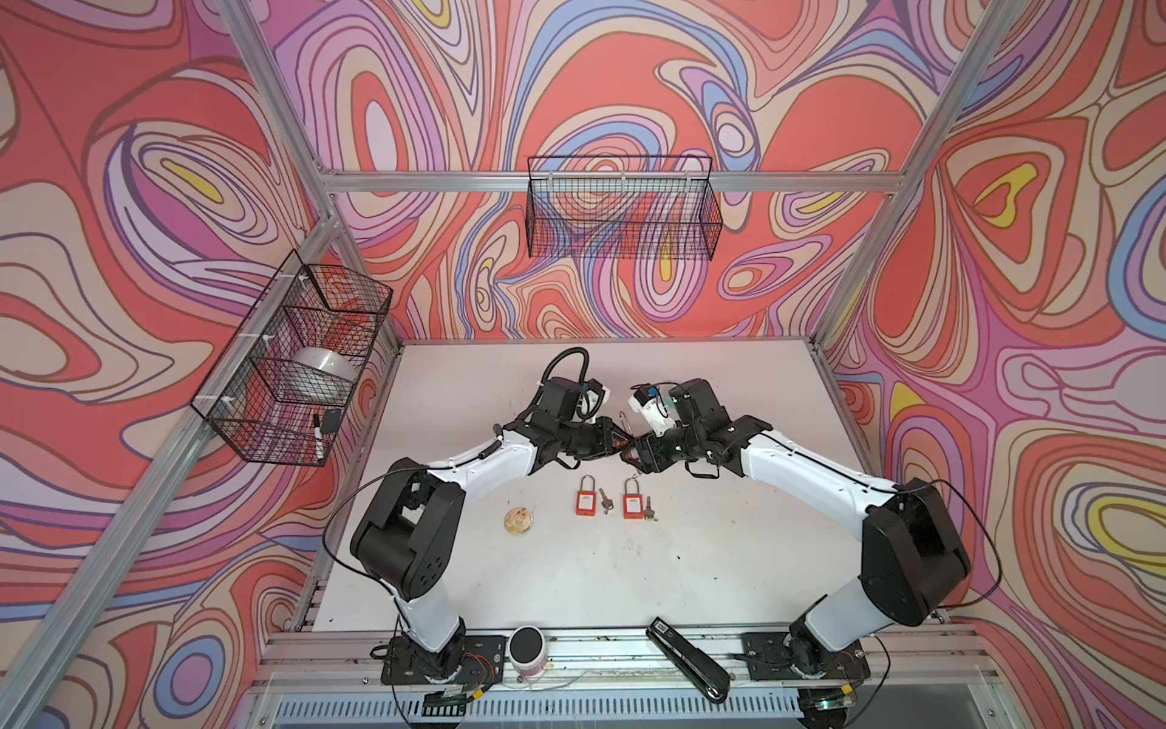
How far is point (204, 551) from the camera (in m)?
0.65
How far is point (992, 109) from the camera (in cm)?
75.5
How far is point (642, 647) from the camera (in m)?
0.76
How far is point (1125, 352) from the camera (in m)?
0.56
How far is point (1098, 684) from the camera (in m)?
0.59
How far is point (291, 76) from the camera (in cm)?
78.6
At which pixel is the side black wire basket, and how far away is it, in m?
(285, 387), 0.733 m
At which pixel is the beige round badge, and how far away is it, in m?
(517, 520), 0.899 m
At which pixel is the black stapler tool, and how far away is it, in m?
(712, 681), 0.675 m
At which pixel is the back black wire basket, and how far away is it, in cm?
(624, 207), 99.8 cm
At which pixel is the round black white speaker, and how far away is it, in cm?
(527, 645), 71.3 cm
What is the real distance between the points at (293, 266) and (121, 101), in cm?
31.5
